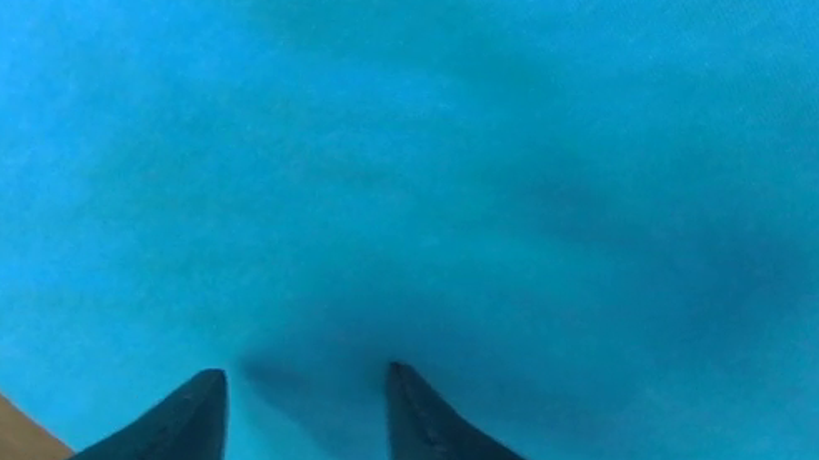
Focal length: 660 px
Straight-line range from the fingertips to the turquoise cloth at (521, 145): 0.068 m.
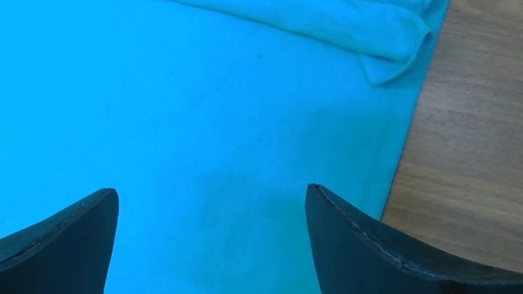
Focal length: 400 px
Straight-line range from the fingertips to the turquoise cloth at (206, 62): 0.127 m.
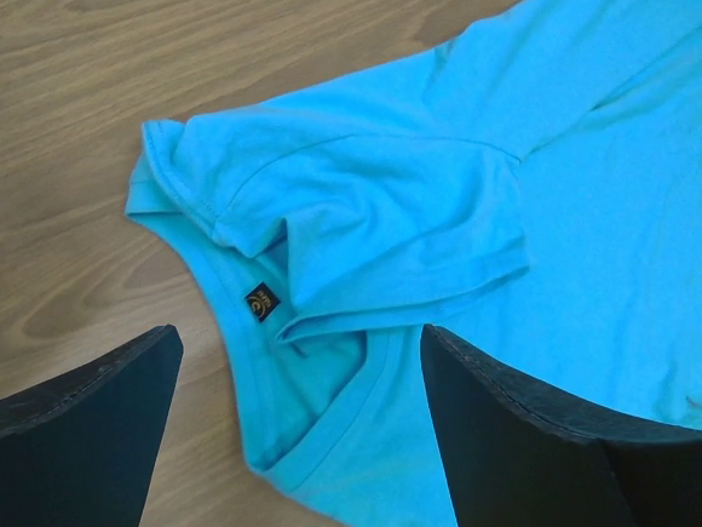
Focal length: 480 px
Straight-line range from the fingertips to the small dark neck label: 0.126 m.
